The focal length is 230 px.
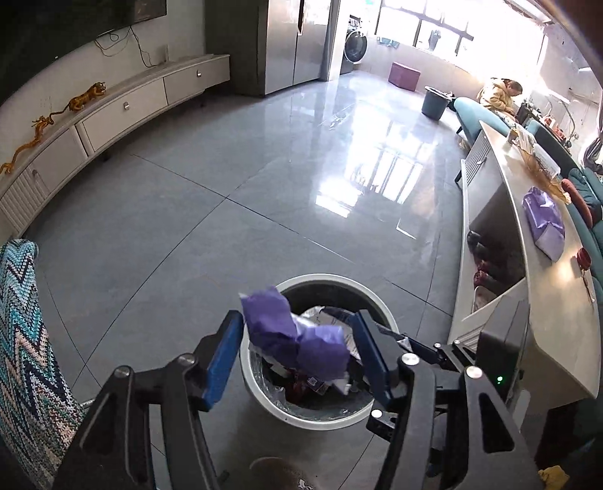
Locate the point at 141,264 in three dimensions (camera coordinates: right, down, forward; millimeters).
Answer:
(-526, 33, 646)

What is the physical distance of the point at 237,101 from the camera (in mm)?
1411

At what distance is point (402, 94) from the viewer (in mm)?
2124

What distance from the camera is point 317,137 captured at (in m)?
1.151

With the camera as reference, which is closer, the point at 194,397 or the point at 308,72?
the point at 194,397

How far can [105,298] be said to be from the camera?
0.560 m

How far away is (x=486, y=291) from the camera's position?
0.509 m

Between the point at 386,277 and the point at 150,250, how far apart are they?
798 mm

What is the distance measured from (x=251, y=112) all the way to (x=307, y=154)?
62.6cm

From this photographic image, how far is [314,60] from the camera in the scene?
1.596 m

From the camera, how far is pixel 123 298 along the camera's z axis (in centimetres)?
57.2

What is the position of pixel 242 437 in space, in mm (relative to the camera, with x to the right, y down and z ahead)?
(-134, 442, 417)

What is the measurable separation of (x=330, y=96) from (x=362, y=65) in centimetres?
193.7

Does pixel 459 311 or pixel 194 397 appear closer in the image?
pixel 194 397

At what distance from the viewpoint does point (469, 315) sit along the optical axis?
17.99 inches

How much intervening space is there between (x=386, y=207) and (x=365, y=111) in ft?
3.684

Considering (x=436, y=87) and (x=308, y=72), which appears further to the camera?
(x=436, y=87)

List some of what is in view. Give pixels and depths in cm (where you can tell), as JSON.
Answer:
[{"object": "purple bag", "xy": [545, 222]}, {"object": "pale sideboard", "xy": [543, 271]}, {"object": "long white low cabinet", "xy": [124, 109], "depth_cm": 83.0}, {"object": "glossy grey tiled floor", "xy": [234, 196], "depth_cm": 84.3}, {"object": "round white-rimmed trash bin", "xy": [381, 317], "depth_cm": 36.0}]
